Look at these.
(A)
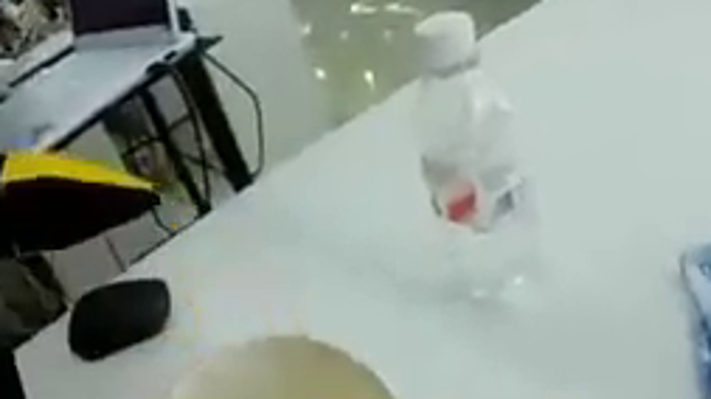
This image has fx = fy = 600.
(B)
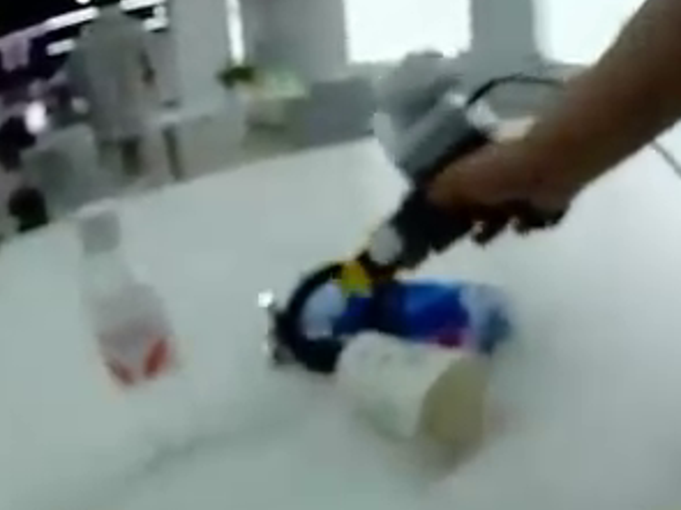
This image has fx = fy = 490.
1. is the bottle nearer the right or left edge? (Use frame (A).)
right
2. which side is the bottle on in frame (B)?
left
